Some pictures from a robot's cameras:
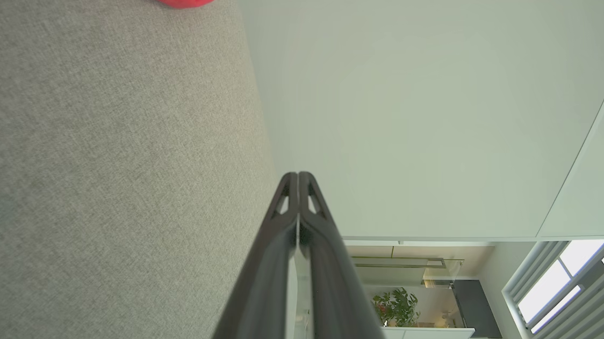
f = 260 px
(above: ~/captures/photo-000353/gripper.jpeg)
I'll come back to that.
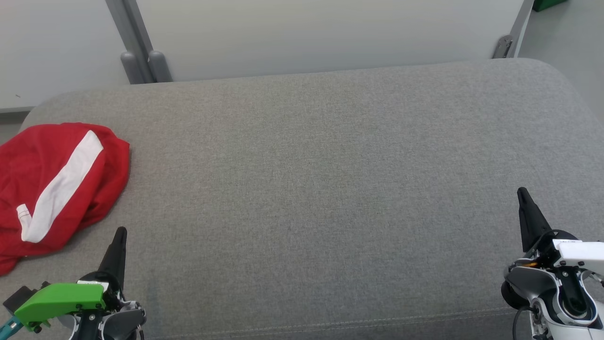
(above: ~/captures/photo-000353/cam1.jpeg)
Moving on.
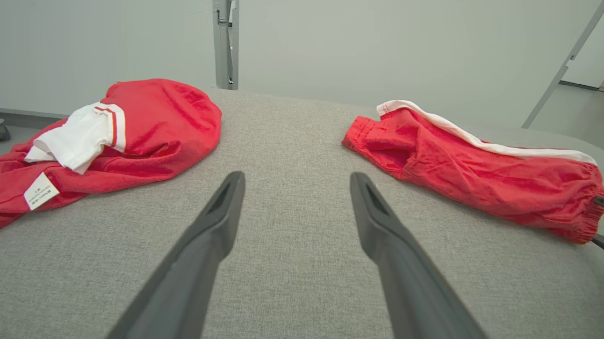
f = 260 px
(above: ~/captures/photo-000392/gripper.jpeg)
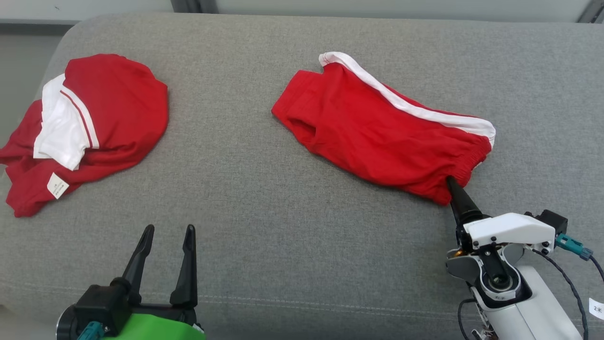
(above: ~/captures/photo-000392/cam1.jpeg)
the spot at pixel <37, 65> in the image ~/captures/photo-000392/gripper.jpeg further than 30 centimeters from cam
Yes.

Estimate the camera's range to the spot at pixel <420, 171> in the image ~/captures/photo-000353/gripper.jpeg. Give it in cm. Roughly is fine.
About 83 centimeters.

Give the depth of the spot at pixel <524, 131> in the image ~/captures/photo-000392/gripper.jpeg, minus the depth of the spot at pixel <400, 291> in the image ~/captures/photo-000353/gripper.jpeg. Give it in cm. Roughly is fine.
-353 centimeters.

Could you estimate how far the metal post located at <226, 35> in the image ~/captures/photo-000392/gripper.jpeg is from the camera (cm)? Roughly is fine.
About 67 centimeters.

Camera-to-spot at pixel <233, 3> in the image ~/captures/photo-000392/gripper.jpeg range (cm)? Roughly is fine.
About 63 centimeters.

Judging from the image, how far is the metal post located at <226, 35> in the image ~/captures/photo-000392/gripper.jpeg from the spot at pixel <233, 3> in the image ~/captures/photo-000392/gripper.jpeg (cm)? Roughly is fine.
About 8 centimeters.

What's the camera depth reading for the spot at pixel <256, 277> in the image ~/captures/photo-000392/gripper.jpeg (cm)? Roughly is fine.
About 21 centimeters.

